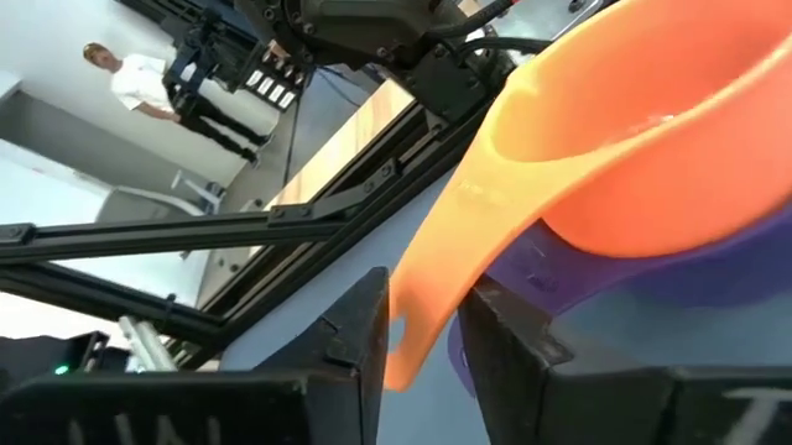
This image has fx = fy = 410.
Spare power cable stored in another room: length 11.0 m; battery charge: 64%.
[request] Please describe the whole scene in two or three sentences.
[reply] A dark gripper holds the handle of an orange scoop-like cup, with a similar purple one beneath it. Black metal bars and robotic equipment surround the work surface. In the tilted background, a person in a white top and dark trousers stands near a pale wall.
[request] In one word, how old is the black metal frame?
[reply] Unknown
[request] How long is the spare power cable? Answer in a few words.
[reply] 11.0 m
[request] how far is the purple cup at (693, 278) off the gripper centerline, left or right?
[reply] 9.4 cm to the right
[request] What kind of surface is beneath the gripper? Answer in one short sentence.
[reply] It is a plain blue-grey tabletop.
